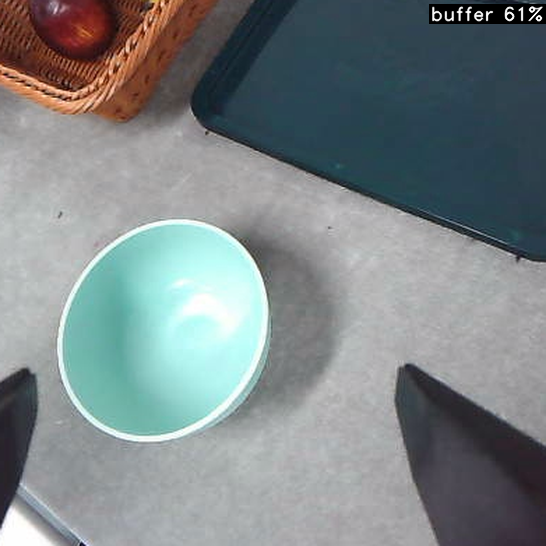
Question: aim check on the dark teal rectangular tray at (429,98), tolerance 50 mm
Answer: Nope.

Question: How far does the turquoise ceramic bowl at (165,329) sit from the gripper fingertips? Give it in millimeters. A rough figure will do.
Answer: About 269 mm.

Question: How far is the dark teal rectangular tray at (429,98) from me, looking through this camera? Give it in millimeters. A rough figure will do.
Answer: About 388 mm.

